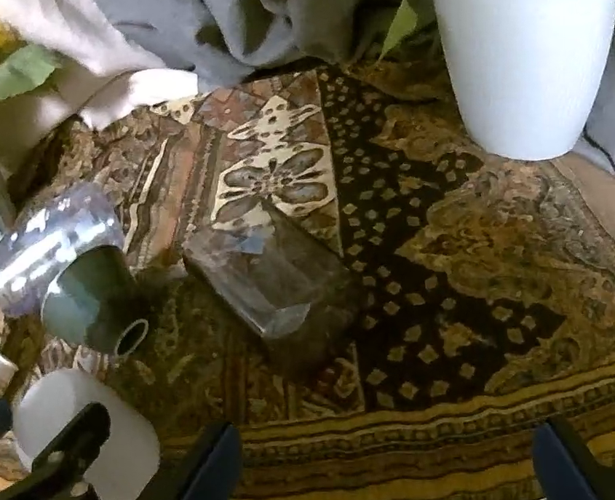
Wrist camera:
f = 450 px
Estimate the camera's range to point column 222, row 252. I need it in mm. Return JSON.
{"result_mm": 239}
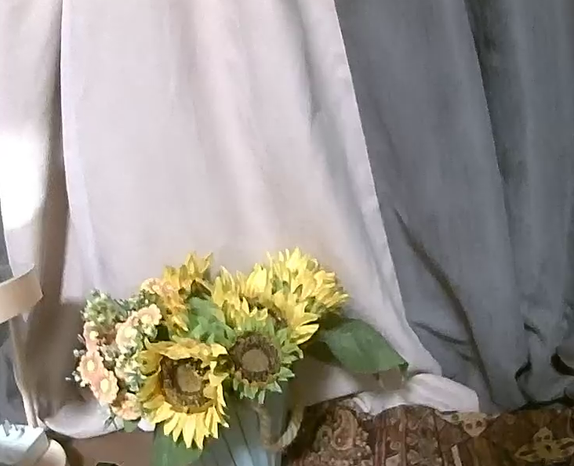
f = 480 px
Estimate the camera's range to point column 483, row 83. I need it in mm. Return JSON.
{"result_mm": 469}
